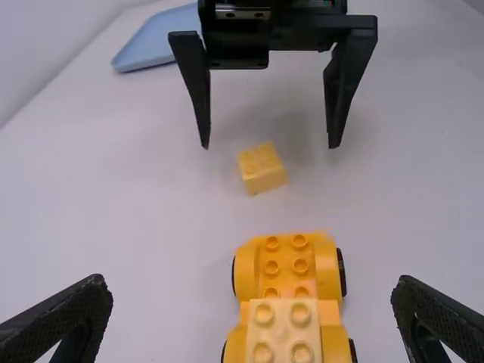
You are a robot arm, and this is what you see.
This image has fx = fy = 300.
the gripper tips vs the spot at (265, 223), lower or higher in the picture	lower
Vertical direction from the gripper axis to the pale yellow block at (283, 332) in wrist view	down
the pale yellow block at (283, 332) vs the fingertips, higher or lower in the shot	lower
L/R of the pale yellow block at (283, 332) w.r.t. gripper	right
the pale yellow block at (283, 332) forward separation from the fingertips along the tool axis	1.6 centimetres
